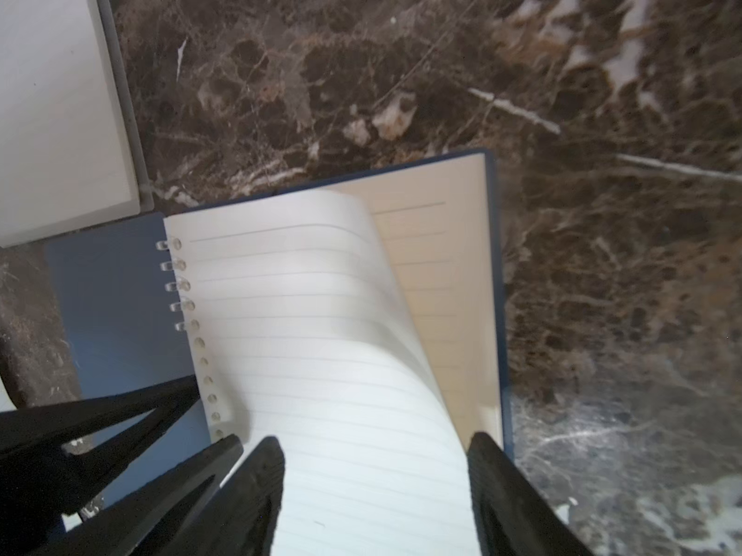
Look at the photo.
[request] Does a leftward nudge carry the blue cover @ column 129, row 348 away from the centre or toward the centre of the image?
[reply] Away from the centre
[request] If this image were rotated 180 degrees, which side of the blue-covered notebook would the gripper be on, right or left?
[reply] Left
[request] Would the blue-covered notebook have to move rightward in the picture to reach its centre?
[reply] Yes
